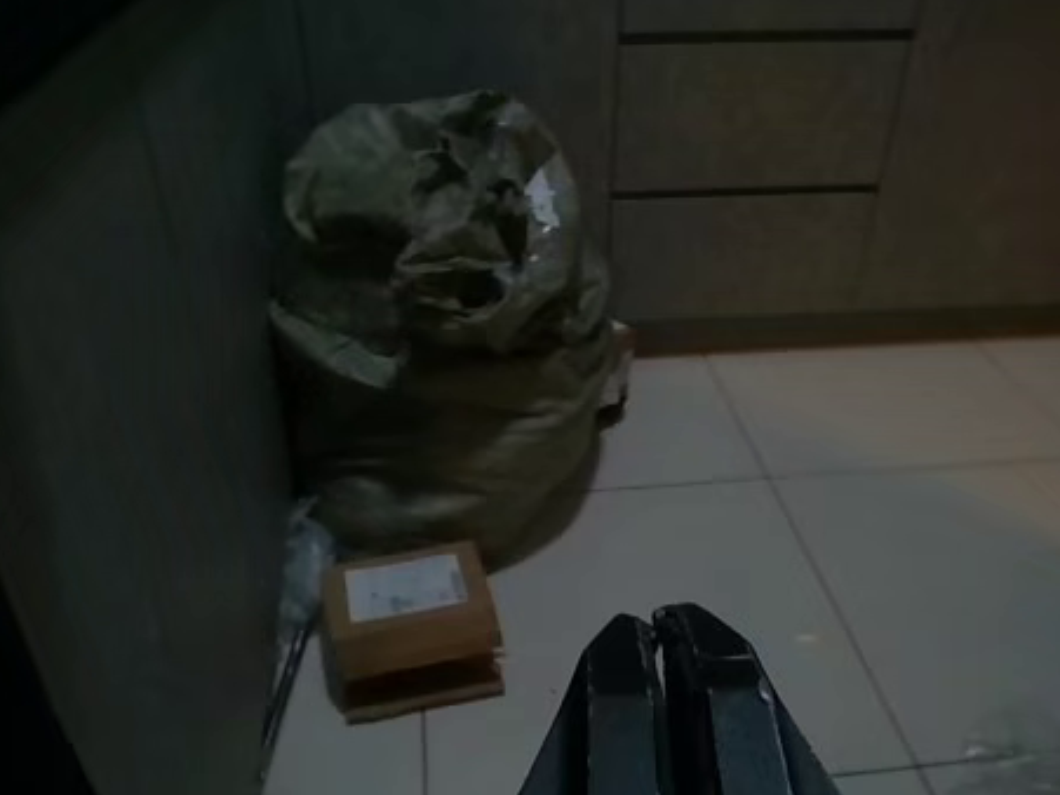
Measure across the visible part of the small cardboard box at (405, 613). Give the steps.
True size ~ 19.5 cm
Endpoints: (395, 555), (423, 708)
Apparent size = sqrt((423 - 395)**2 + (708 - 555)**2) = 156 px
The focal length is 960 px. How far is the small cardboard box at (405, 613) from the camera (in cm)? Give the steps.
Distance = focal length * true size / apparent size = 960 * 19.5 / 156 = 120.0 cm
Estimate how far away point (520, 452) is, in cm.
126.0
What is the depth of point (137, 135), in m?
0.741
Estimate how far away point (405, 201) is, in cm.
111.3
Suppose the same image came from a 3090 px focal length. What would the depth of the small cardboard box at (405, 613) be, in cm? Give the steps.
Distance = focal length * true size / apparent size = 3090 * 19.5 / 156 = 386.2 cm
